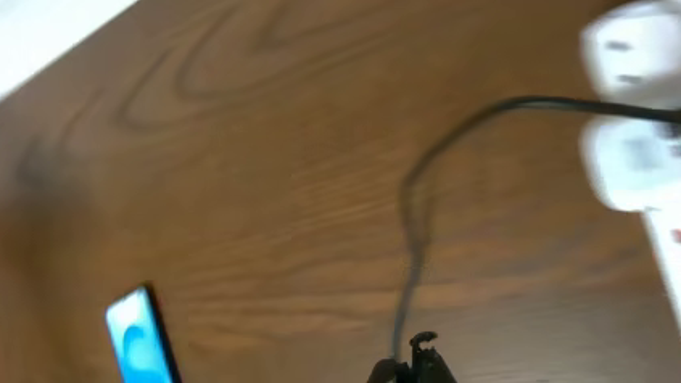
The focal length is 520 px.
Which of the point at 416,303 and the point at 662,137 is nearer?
the point at 662,137

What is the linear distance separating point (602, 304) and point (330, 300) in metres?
0.197

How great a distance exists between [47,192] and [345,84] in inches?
16.26

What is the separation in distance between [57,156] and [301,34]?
0.354 metres

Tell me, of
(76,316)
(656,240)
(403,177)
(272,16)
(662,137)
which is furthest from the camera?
(76,316)

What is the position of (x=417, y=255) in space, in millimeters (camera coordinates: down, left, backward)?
(45, -55, -364)

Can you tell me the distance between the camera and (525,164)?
0.322 meters

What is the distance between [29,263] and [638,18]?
0.671 m

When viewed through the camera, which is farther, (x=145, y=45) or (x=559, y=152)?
(x=145, y=45)

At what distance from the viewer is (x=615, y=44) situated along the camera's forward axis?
26.8 centimetres

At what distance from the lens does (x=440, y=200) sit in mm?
355

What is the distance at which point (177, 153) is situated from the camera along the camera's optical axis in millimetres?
503

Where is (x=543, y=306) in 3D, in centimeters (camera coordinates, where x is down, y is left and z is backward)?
(7.2, -12.7, -31.4)

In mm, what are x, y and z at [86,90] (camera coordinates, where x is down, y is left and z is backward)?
(-106, 268, -583)

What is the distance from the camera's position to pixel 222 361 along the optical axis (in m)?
0.468

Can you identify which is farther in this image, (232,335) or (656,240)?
(232,335)

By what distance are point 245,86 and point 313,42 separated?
0.076 m

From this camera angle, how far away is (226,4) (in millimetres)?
469

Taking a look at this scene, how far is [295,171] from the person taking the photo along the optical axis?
1.396 feet

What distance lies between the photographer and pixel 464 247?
344 millimetres

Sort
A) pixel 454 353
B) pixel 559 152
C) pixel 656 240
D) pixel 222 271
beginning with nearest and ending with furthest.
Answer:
1. pixel 656 240
2. pixel 559 152
3. pixel 454 353
4. pixel 222 271

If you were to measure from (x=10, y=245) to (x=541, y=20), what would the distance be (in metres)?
0.656

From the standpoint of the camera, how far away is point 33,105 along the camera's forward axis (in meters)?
0.641
